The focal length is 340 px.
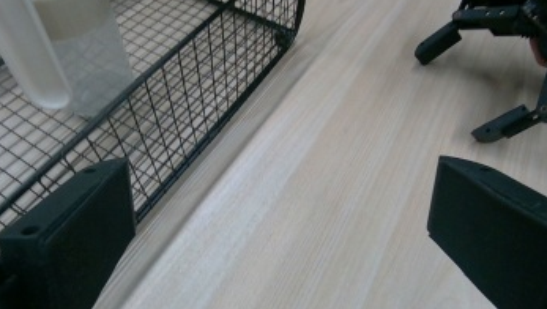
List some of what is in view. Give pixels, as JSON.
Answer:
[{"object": "basket", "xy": [180, 92]}]

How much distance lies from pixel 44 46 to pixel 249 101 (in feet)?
0.527

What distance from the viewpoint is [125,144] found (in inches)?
10.06

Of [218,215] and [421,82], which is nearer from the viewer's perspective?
[218,215]

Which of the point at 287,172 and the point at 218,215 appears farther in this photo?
the point at 287,172

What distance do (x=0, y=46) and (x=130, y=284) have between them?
0.150 m

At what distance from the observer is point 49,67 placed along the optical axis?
174 mm

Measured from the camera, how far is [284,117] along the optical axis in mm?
289

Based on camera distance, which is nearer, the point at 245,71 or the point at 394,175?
the point at 394,175

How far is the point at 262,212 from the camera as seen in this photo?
0.241 metres

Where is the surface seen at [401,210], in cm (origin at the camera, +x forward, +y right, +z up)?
(25.2, 9.1, -4.0)

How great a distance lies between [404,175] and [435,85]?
11.2 cm

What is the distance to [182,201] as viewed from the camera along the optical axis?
239 millimetres

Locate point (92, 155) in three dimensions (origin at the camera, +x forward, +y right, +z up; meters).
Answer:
(0.248, -0.136, -0.001)

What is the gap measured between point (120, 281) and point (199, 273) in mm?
48

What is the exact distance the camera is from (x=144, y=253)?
0.715 ft

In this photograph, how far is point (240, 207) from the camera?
0.791ft

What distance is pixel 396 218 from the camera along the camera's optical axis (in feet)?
0.816
